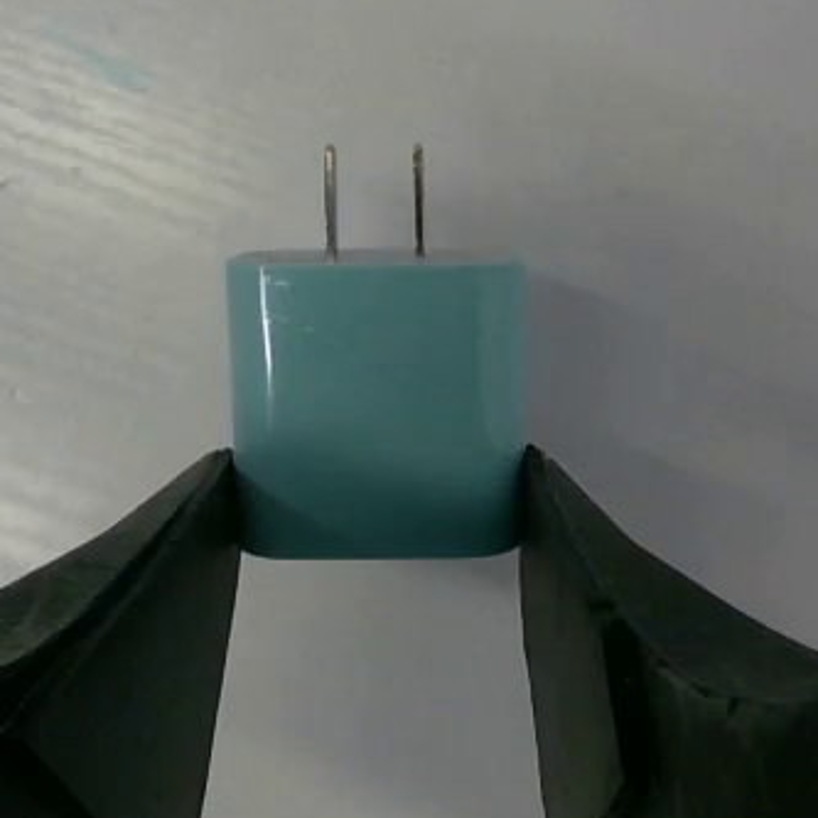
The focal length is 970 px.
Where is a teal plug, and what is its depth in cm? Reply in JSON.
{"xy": [374, 362], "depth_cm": 13.0}
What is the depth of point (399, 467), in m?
0.132
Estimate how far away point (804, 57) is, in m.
0.193
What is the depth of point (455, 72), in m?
0.188
